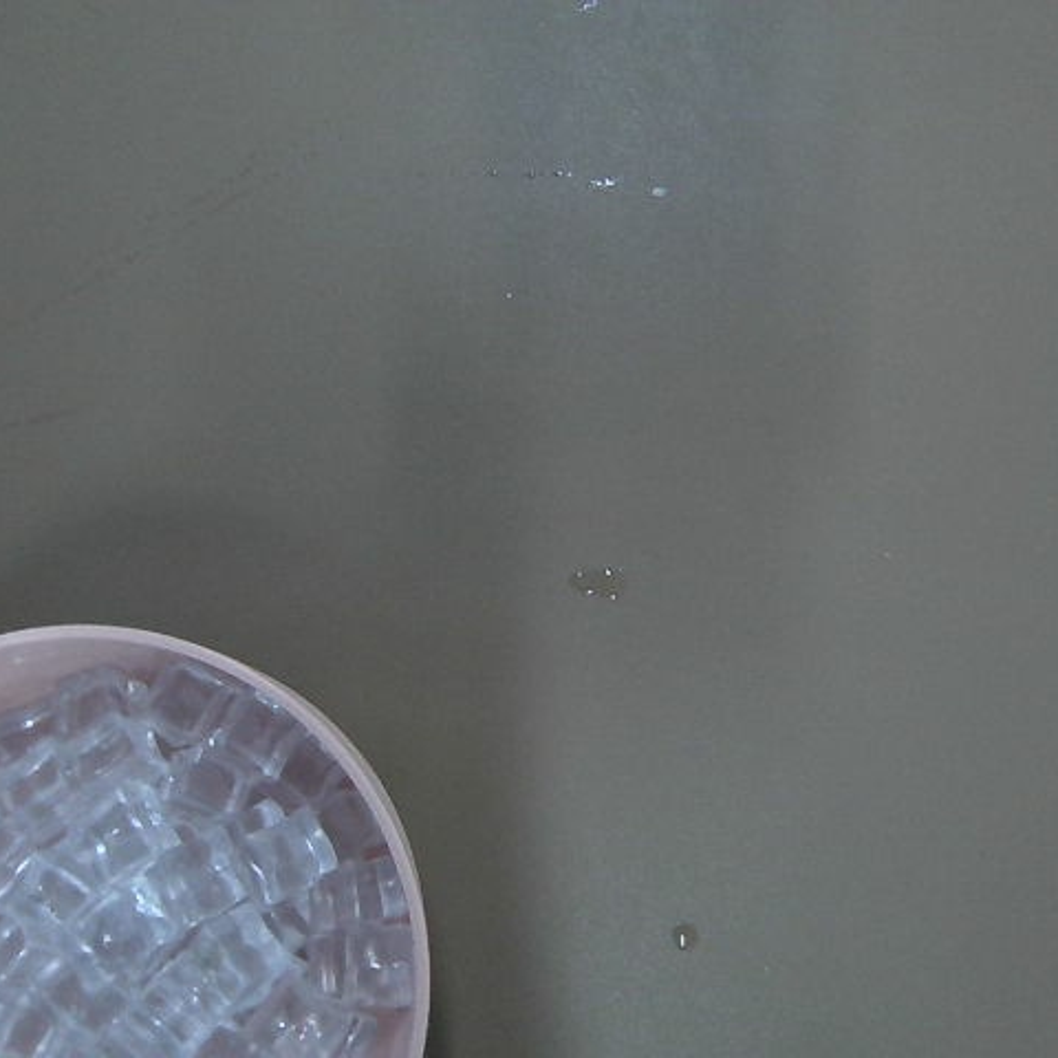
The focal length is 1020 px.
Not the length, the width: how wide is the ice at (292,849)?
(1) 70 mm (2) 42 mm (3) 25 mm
3
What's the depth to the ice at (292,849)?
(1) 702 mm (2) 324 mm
2
